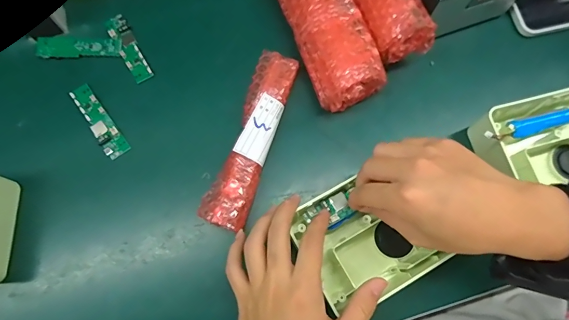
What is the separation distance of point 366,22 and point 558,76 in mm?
246

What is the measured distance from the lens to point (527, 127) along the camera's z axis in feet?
1.270

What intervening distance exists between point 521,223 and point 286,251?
17.4cm

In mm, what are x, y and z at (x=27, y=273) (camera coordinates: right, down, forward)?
(-256, 113, 367)

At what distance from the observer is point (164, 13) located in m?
0.448

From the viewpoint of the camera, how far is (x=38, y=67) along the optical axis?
41.5 cm

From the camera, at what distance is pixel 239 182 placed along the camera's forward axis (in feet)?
1.200

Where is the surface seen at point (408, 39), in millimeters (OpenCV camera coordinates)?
(128, -124, 380)

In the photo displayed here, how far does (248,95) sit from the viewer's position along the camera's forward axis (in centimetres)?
39.4

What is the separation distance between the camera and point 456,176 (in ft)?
0.891

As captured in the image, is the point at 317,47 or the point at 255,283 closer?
the point at 255,283

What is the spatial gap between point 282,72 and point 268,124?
0.200 feet

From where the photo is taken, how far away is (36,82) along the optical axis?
1.346 ft

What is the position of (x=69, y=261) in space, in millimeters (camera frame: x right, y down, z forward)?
(-221, 104, 380)

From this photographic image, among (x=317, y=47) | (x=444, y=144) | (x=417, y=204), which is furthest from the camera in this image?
(x=317, y=47)

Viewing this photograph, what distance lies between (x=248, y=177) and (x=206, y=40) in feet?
0.595

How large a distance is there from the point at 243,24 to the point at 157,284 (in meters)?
0.310

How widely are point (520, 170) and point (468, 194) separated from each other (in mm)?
141

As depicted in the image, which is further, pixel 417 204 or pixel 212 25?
pixel 212 25

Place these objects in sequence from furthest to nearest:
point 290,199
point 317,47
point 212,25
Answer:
point 212,25
point 317,47
point 290,199

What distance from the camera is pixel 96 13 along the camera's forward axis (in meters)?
0.440

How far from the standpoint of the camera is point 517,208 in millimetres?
265
